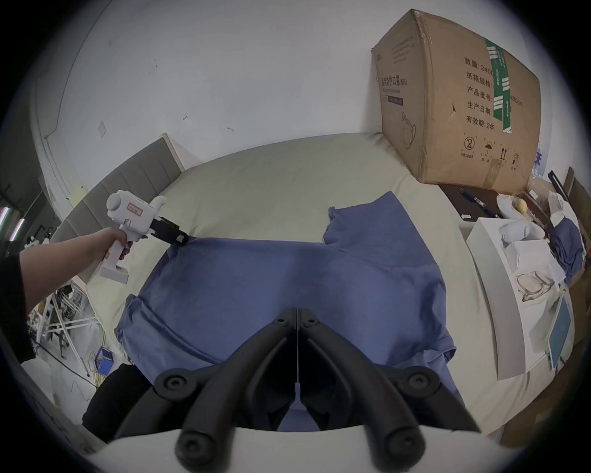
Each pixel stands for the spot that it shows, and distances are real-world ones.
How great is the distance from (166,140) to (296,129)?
1046 millimetres

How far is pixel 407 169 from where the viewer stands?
1.520 ft

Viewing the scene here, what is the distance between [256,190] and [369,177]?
351 mm

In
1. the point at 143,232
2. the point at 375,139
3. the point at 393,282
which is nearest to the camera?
the point at 393,282

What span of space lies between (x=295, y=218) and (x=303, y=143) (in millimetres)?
610

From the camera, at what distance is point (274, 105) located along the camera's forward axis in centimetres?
82.0

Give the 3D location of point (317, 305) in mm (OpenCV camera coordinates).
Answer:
(32, 97, 235)

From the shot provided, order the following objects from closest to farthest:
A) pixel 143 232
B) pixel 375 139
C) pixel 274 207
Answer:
pixel 143 232
pixel 274 207
pixel 375 139

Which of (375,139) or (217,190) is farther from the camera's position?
(375,139)

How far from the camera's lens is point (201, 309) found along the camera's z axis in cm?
26.9

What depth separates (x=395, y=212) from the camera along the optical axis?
328 millimetres

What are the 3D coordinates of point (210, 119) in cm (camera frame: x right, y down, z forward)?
(-57.1, -78.6, 91.9)

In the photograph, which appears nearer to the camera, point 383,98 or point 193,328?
point 193,328

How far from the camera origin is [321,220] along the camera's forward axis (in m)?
0.371

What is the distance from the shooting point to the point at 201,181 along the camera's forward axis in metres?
0.792

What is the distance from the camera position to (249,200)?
1.673ft

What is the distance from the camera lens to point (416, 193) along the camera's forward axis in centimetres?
37.2

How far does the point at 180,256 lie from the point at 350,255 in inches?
15.48

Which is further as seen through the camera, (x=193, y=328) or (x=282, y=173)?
(x=282, y=173)

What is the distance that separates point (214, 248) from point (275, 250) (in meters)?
0.152

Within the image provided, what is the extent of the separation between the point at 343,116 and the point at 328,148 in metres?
0.318

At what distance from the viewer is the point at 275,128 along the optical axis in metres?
0.925

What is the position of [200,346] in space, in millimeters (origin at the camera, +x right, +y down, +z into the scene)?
(-150, 174, 218)
